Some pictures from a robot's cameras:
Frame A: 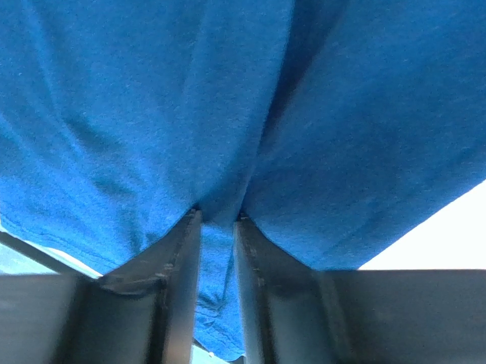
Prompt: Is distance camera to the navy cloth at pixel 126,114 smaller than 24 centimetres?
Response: yes

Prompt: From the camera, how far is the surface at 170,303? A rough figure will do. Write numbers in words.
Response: six centimetres

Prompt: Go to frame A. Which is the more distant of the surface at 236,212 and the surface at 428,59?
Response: the surface at 236,212

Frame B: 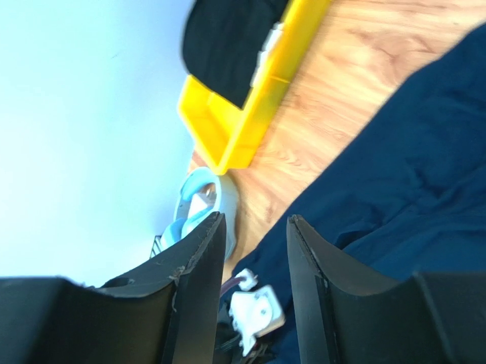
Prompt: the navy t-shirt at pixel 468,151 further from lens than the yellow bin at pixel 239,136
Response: no

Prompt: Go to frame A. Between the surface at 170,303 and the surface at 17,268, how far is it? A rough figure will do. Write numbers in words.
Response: twenty-nine centimetres

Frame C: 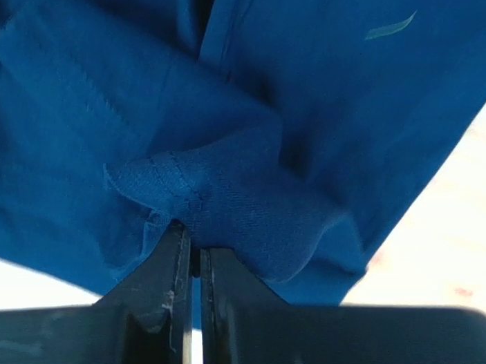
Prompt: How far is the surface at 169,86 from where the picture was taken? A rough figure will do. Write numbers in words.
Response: sixteen centimetres

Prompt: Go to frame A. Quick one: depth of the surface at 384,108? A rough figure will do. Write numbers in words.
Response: eleven centimetres

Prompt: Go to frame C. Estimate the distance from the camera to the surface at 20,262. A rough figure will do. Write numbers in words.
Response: twenty-one centimetres

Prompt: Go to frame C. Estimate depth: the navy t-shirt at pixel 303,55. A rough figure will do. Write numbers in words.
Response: eighteen centimetres

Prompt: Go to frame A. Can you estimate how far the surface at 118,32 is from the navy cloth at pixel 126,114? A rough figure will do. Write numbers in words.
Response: three centimetres

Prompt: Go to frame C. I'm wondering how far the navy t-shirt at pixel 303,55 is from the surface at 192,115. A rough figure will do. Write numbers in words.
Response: five centimetres

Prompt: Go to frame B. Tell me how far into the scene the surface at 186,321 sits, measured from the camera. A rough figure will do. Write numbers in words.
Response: seven centimetres

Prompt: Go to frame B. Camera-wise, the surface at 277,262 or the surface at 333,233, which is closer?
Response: the surface at 333,233

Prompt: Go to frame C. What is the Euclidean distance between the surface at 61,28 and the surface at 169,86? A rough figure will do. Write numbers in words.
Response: four centimetres

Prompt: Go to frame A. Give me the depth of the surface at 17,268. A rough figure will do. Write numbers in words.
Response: twenty-seven centimetres

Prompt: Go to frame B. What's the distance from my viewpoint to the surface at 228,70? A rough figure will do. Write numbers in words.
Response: fifty-seven centimetres

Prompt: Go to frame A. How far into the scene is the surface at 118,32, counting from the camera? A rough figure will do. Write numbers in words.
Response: eleven centimetres

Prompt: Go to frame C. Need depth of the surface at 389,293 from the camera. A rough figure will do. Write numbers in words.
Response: twenty-three centimetres

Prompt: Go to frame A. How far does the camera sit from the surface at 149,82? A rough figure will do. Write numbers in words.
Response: twelve centimetres

